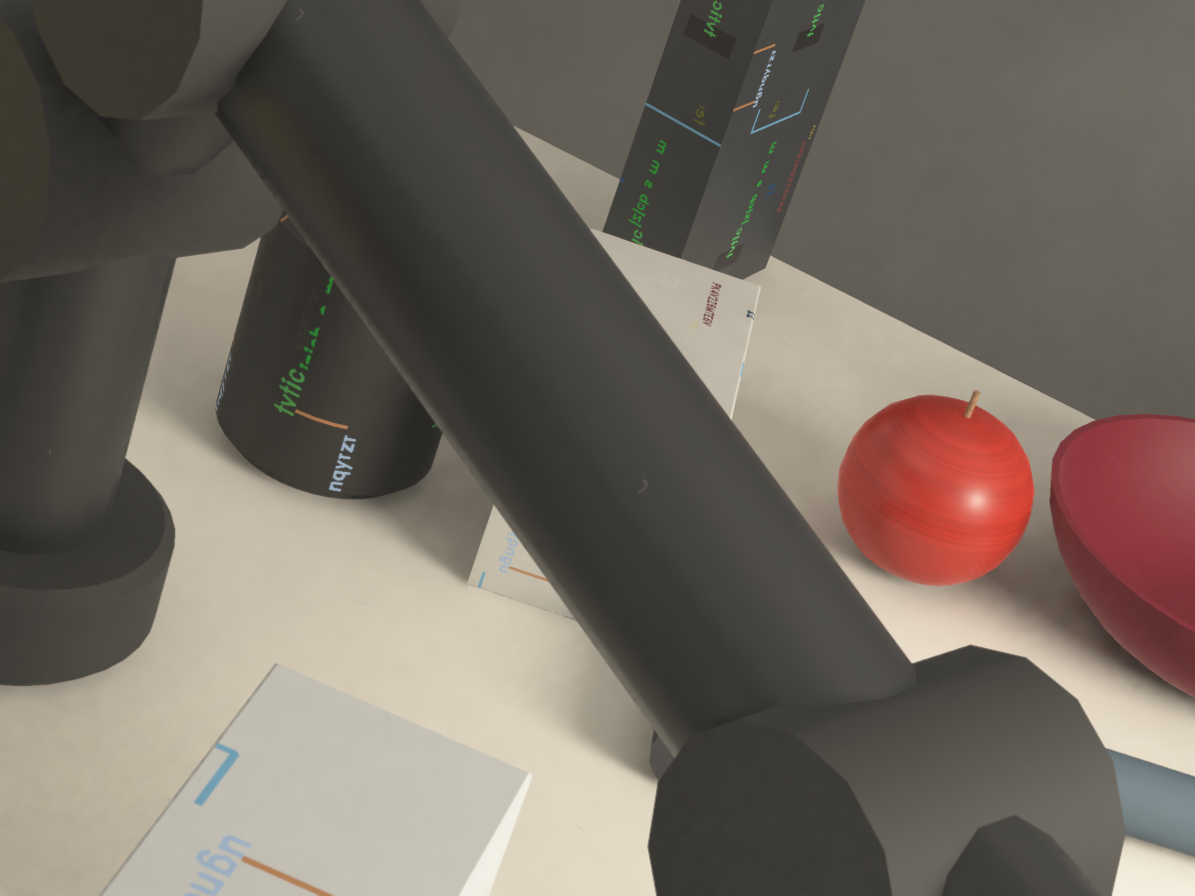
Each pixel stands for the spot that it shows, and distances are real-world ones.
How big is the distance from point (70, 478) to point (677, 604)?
23.6 cm

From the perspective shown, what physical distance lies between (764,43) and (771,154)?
0.241 ft

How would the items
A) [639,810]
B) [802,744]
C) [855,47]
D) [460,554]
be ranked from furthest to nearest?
1. [855,47]
2. [460,554]
3. [639,810]
4. [802,744]

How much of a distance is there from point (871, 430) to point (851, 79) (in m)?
0.39

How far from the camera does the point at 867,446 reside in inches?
40.47

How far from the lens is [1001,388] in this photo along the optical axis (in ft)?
3.93

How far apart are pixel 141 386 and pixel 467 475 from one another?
0.639ft

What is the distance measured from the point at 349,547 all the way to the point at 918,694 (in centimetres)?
32.9

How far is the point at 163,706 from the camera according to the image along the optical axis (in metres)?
0.86

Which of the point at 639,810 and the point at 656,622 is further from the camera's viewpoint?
the point at 639,810

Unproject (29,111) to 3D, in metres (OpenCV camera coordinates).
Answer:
(-0.146, -0.087, 0.758)

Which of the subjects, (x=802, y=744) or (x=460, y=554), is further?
(x=460, y=554)

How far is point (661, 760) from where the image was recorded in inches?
35.40

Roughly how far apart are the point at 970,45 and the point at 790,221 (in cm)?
13.0

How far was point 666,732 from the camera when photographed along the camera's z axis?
27.09 inches

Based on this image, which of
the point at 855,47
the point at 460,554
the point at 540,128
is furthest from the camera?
the point at 540,128

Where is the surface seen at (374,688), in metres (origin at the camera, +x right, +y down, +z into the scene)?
(-0.068, 0.074, 0.903)

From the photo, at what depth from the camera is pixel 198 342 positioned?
104.3cm

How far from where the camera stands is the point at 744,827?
0.66m

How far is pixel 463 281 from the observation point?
2.285ft

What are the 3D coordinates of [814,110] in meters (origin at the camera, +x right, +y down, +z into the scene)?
(0.087, -0.135, 1.179)

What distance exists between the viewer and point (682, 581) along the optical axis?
2.219 feet
